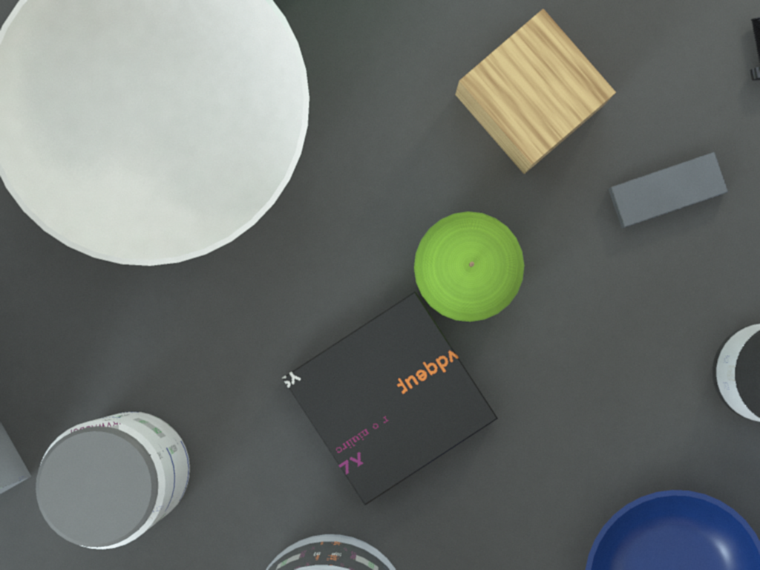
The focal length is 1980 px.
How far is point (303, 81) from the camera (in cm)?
106.2
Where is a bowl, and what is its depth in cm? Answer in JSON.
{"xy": [149, 121], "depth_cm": 112.4}
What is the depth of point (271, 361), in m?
1.12
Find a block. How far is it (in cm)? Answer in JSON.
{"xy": [668, 190], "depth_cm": 111.2}
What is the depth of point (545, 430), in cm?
112.3
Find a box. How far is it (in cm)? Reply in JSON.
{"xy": [390, 398], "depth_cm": 109.6}
